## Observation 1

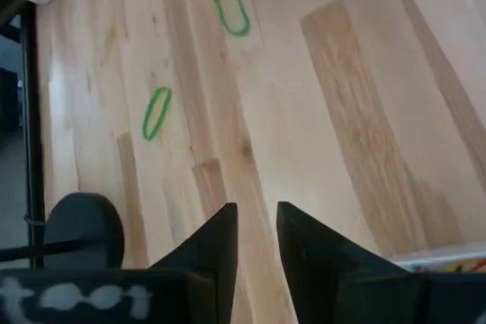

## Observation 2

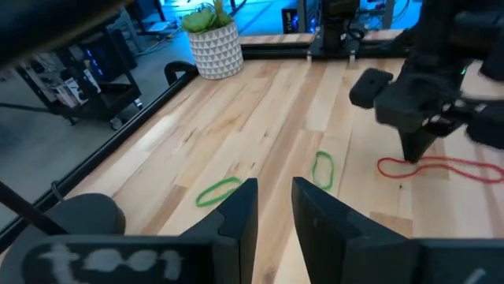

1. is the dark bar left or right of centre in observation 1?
left
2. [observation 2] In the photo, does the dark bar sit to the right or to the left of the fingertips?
left
